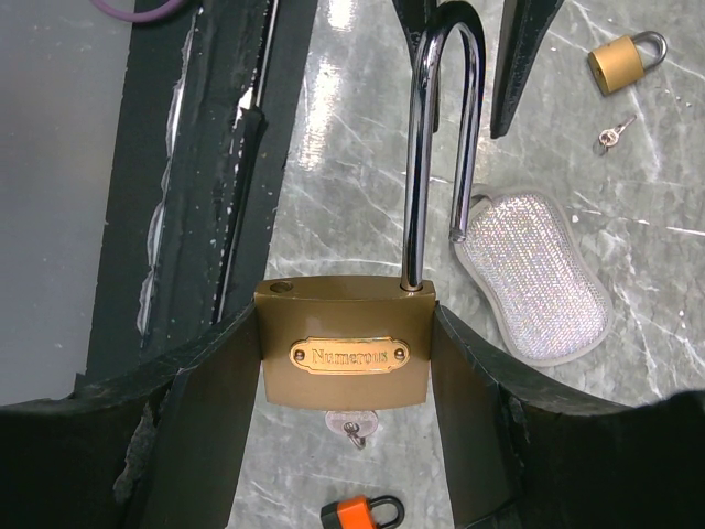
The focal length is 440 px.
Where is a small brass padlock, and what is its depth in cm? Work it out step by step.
Location: (622, 61)
Edge pixels: (595, 76), (665, 41)
Size in the image = sqrt((665 - 595)**2 + (76 - 41)**2) = 78 px
Physical size ~ 6.2 cm
Depth = focal length * physical size / size in the image = 440 * 6.2 / 78 = 35.0 cm
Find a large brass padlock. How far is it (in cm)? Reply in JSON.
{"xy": [345, 342], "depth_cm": 13.7}
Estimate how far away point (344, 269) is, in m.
0.386
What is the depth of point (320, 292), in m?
0.135
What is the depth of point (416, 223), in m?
0.133
